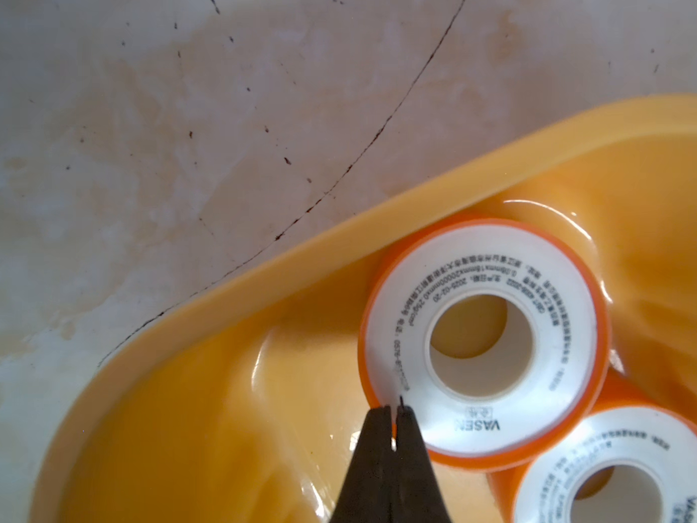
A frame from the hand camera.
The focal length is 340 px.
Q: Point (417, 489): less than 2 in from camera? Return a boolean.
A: false
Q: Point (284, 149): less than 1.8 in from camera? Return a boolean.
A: false
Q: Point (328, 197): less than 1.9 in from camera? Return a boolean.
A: false
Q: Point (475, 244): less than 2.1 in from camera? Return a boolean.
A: false
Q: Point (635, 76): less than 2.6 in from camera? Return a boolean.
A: false
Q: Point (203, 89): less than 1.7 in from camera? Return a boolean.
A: false
